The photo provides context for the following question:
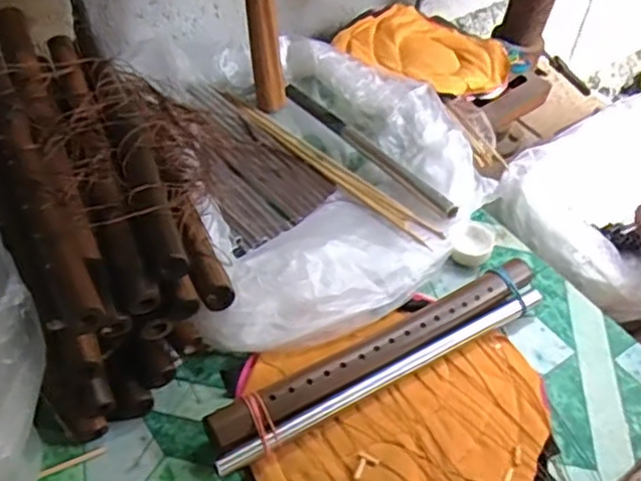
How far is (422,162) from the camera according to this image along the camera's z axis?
1.709 feet

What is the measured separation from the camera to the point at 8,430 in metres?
0.313

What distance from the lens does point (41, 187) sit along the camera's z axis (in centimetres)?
36.0

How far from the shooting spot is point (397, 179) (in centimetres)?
51.8

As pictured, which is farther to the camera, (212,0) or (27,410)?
(212,0)

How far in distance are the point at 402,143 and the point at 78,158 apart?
25.1 centimetres

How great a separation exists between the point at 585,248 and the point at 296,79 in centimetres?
28.6

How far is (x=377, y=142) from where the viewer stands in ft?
1.805

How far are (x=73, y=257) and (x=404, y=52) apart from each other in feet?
1.495

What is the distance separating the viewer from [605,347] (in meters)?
0.442

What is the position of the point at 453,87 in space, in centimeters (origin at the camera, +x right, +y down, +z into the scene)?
(12.3, -14.2, 63.9)

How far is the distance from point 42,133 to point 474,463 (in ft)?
1.011

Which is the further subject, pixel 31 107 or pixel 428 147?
pixel 428 147

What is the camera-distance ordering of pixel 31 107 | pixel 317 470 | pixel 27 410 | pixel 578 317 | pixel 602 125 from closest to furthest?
pixel 27 410, pixel 317 470, pixel 31 107, pixel 578 317, pixel 602 125

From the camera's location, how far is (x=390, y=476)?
368 mm

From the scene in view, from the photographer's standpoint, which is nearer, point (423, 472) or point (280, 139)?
point (423, 472)

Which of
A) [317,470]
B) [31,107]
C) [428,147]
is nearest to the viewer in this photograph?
[317,470]

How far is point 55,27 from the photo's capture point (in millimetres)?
552

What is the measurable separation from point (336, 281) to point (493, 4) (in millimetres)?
652

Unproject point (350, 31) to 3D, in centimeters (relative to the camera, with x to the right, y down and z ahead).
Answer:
(3.1, -21.3, 70.4)

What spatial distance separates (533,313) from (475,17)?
0.592m

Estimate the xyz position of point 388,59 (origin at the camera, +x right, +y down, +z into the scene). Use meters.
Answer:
(0.067, -0.177, 0.675)

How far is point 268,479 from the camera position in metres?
0.366
